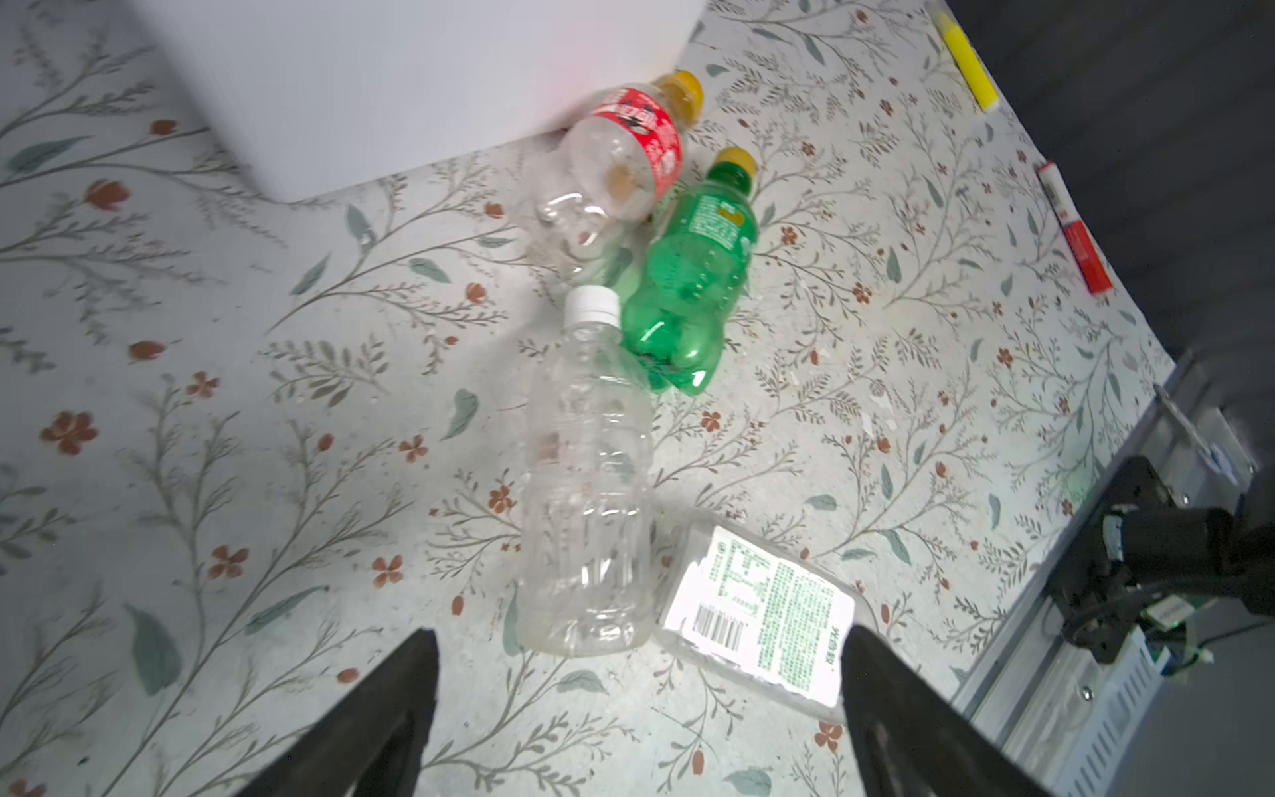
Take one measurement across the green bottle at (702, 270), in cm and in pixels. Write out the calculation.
Physical size ≈ 5.7 cm
Opposite edges: (648, 253), (744, 284)
Size in pixels = √((744 − 648)² + (284 − 253)²) = 101 px
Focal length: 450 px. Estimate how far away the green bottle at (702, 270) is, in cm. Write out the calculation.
Depth = focal length × physical size / size in pixels = 450 × 5.7 / 101 = 25.4 cm
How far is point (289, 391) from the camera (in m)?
0.215
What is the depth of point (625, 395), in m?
0.209
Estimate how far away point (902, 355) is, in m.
0.363
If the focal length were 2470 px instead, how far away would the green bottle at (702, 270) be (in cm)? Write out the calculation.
Depth = focal length × physical size / size in pixels = 2470 × 5.7 / 101 = 139.4 cm
